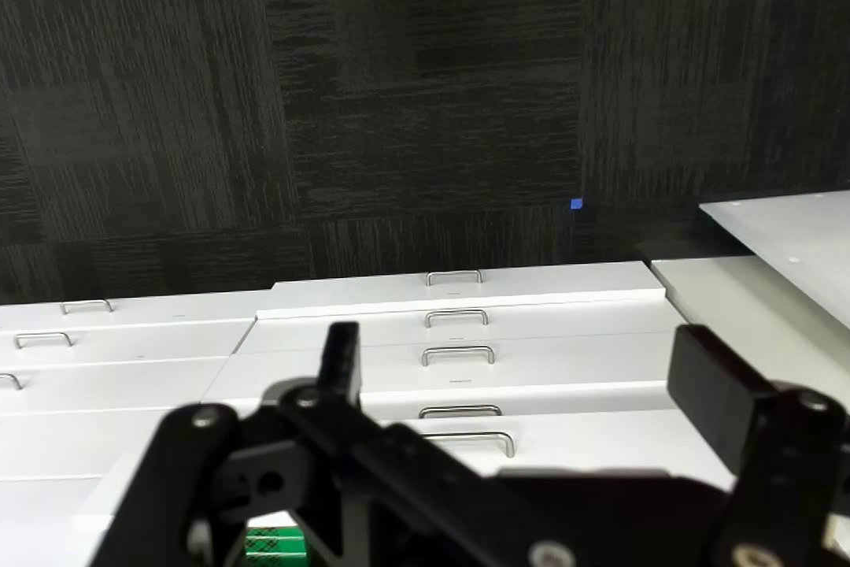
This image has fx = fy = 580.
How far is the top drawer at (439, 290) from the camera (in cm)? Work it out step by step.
Physical size: about 77.0 cm
Edge pixels: (263, 300), (656, 279)
Size in pixels = sqrt((656 - 263)^2 + (300 - 279)^2) = 394 px
Depth = focal length * physical size / size in pixels = 580 * 77.0 / 394 = 113.4 cm
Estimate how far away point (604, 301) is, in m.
1.062
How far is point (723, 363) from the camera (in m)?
0.135
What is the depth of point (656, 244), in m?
1.289
